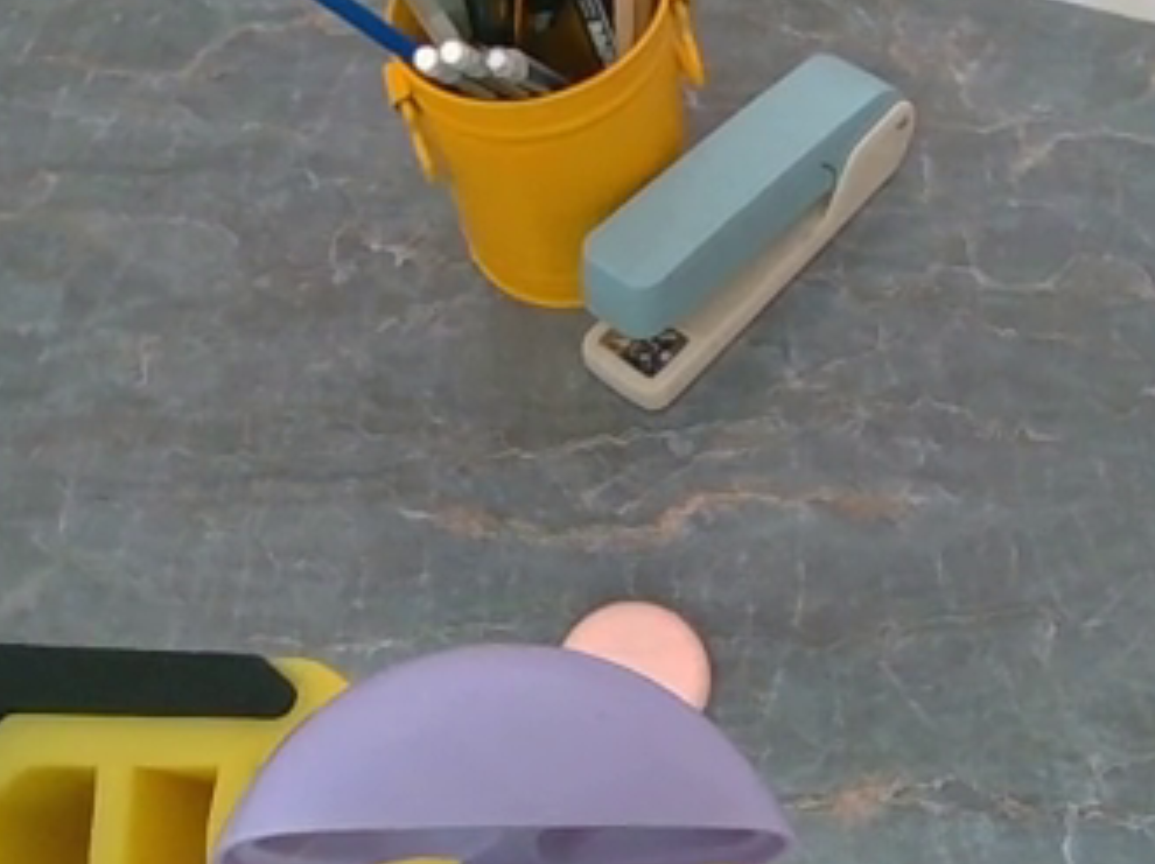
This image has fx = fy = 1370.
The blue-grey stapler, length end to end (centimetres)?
14.6 cm.
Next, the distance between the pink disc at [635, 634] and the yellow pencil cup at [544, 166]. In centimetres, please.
I'd say 15.6 cm.
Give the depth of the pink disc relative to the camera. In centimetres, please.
43.3 cm or so.
